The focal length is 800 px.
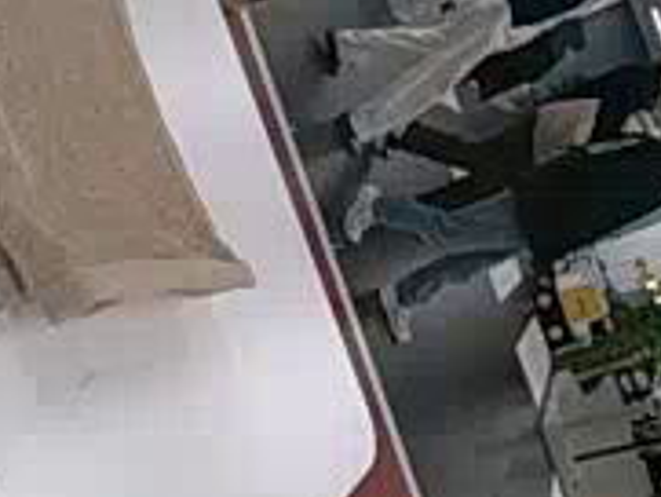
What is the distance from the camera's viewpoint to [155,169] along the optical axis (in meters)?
0.439

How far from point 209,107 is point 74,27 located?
15.8 centimetres

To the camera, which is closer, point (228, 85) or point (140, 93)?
point (140, 93)

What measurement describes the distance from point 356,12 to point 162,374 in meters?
5.306

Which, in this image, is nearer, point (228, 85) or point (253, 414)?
point (253, 414)

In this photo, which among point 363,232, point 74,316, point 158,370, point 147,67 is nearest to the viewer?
point 74,316

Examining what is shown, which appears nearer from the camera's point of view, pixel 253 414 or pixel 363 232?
pixel 253 414

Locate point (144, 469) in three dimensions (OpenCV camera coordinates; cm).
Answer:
(-8.9, 10.5, 37.0)

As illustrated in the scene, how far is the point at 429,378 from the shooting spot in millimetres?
3999

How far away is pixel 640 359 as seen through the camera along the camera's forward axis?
27.670ft

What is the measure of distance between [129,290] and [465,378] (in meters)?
4.485

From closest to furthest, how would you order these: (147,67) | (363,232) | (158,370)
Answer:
1. (158,370)
2. (147,67)
3. (363,232)

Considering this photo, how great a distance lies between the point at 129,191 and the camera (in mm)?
415

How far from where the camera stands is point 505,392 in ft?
18.455

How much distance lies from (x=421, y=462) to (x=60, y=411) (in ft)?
10.714

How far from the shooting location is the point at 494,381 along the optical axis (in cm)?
541.7

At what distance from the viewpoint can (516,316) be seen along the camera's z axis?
7359 millimetres

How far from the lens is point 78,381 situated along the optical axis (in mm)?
352

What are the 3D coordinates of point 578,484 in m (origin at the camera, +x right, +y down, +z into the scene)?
(2.094, 1.998, 6.707)

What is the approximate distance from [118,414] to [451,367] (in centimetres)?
421.0

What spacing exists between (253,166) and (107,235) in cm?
23.1

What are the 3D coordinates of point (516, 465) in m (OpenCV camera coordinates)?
(1.197, 1.408, 5.117)

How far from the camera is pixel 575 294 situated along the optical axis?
858.0 centimetres
